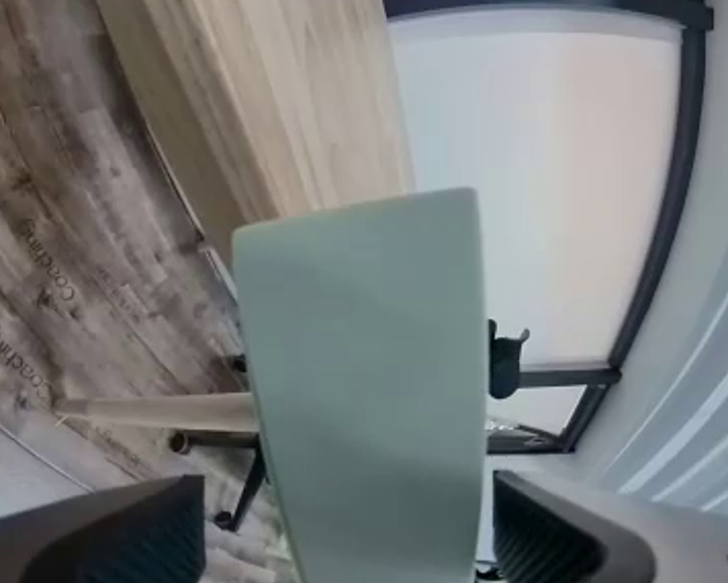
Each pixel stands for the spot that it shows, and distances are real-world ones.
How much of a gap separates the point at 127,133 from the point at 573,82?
4.280 feet

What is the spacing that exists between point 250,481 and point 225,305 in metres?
0.640

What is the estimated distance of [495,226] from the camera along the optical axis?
43.70 inches

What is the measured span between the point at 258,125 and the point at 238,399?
30.0 centimetres

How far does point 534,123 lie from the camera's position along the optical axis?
0.883 metres

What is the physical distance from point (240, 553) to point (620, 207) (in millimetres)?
1884

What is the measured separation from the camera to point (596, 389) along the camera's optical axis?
1.428 metres

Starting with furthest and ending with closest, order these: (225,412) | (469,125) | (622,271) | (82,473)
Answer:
1. (622,271)
2. (469,125)
3. (82,473)
4. (225,412)

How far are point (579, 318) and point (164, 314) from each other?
1.649 metres

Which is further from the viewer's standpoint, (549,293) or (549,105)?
(549,293)

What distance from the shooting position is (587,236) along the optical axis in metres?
1.054

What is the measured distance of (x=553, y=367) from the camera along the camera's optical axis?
1452 millimetres

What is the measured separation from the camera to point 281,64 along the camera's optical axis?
4.19 inches

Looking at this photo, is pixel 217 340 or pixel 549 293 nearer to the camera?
pixel 217 340

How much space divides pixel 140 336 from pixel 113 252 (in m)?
0.235

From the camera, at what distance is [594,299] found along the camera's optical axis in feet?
3.928

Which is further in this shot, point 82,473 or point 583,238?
point 583,238

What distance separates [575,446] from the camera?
5.648 ft

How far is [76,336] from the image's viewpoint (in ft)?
1.762

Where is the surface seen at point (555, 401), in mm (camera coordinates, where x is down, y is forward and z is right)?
(666, 1692, 1212)

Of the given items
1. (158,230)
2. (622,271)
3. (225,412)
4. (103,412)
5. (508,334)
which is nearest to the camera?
(225,412)

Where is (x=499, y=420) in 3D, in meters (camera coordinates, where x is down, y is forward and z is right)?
(0.890, 1.963, 0.971)

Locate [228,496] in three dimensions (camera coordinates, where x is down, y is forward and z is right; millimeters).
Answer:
(757, 940, -510)
